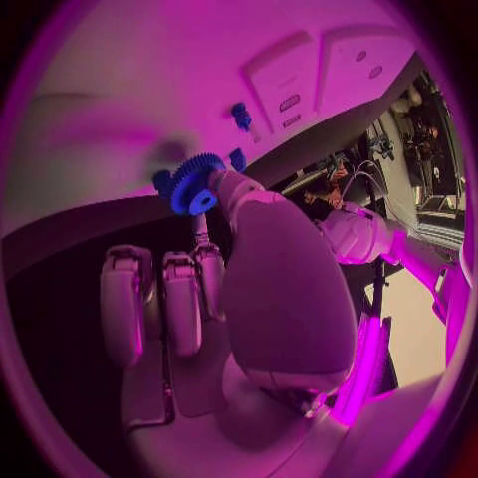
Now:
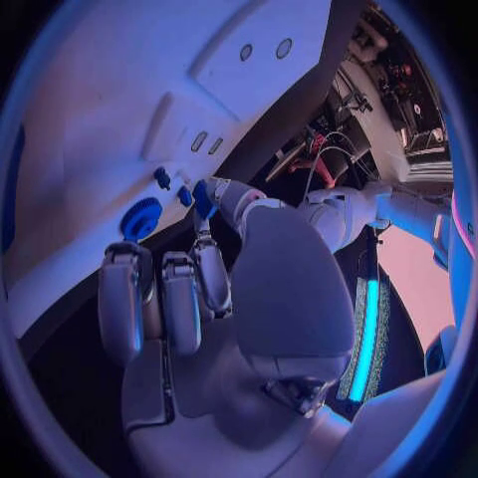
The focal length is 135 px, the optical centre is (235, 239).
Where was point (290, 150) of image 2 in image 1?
[310, 172]
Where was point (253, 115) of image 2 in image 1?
[322, 113]
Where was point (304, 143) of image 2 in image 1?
[325, 170]
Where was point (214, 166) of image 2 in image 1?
[269, 147]
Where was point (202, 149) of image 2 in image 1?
[280, 117]
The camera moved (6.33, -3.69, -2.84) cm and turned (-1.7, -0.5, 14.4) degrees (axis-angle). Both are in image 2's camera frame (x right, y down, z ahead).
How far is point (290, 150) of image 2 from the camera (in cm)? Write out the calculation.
Match in image 1: (310, 172)
Lens distortion: too large to triangulate
Depth ≈ 127.7 cm
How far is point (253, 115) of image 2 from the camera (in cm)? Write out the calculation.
Match in image 1: (322, 113)
Lens distortion: too large to triangulate
Depth ≈ 16.4 cm
